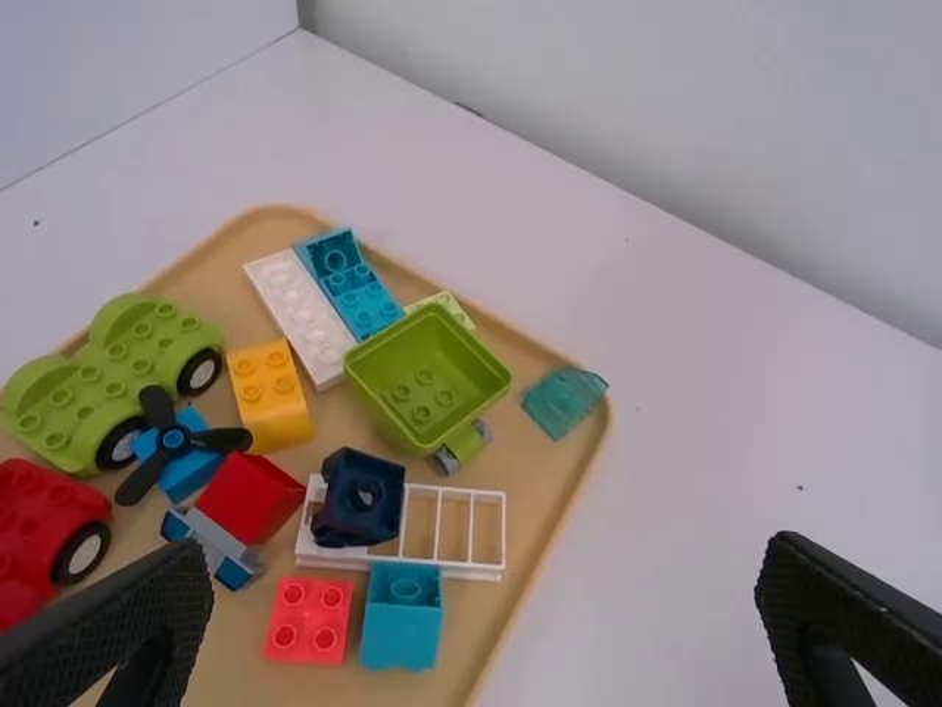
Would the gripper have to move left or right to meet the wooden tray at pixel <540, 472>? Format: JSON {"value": "right"}
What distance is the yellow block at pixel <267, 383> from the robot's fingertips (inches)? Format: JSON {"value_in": 9.0}
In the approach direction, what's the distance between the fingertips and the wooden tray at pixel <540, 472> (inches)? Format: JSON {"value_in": 7.3}
